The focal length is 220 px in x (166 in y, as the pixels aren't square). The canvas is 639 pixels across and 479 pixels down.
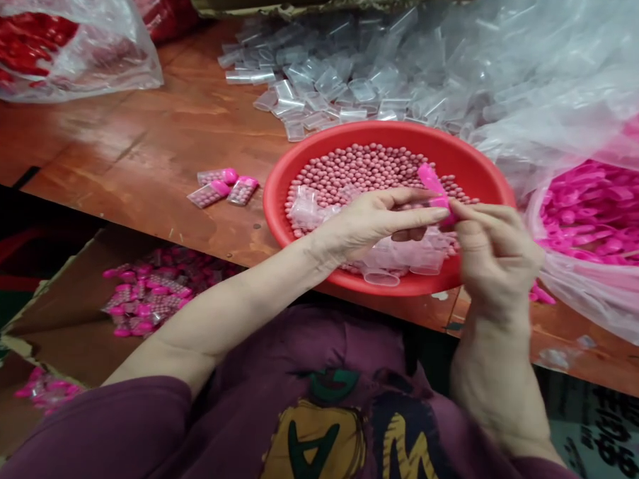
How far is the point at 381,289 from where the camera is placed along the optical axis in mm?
259

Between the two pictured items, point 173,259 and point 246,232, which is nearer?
point 246,232

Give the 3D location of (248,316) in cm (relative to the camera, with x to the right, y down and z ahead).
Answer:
(-7.0, 10.2, 22.8)

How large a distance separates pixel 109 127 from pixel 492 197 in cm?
73.4

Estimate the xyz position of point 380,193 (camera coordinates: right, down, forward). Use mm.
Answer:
(60, -60, 216)

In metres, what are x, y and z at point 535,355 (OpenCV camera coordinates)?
(0.332, 0.237, 0.351)

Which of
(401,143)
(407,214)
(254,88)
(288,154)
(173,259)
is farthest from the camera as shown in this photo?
(173,259)

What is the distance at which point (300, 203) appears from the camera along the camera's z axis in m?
0.331

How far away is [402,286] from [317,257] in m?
0.124

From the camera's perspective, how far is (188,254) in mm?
704

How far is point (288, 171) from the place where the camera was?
1.040 feet

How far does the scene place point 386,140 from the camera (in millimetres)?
349

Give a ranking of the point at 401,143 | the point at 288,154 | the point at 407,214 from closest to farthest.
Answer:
the point at 407,214, the point at 288,154, the point at 401,143

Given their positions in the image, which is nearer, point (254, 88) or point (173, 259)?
point (254, 88)

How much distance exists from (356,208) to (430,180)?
75 millimetres

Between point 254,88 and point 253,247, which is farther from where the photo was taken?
point 254,88

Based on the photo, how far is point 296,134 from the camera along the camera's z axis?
0.445m

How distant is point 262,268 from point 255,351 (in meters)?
0.218

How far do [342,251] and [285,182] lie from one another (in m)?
0.181

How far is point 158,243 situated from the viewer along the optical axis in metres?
0.694

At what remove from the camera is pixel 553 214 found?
1.315 ft

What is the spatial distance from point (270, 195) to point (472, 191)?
30.4cm

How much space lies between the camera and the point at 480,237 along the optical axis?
0.188 metres
